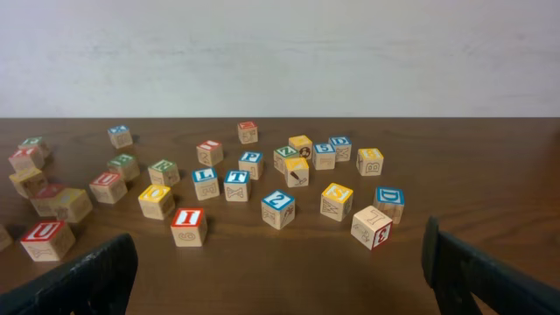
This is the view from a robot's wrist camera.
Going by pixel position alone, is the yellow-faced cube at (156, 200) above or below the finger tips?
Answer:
Above
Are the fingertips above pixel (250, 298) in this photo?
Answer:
Yes
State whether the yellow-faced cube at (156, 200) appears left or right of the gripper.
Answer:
Left
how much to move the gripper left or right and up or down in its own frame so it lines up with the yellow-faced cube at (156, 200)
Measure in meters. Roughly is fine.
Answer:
Left 0.15 m / down 0.12 m
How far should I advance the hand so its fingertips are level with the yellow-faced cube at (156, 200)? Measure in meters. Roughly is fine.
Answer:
About 0.21 m
